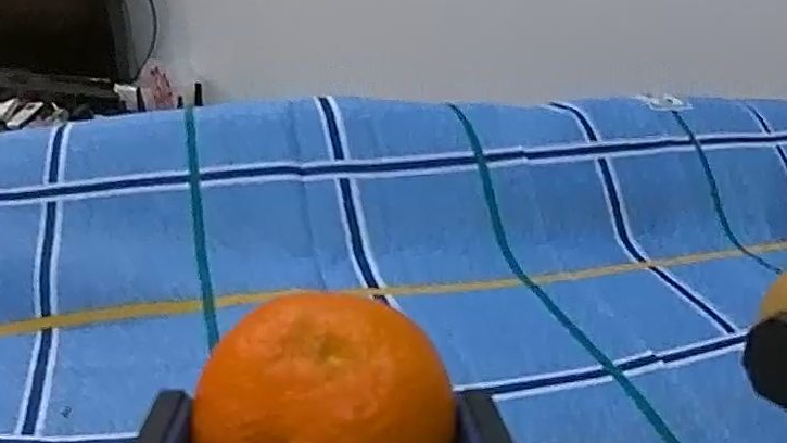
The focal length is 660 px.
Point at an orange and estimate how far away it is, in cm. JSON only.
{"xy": [320, 409], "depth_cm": 10.0}
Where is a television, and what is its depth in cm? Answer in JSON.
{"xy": [43, 3], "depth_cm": 171.8}
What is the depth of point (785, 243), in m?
0.346
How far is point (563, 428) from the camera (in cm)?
22.4
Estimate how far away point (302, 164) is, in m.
0.353
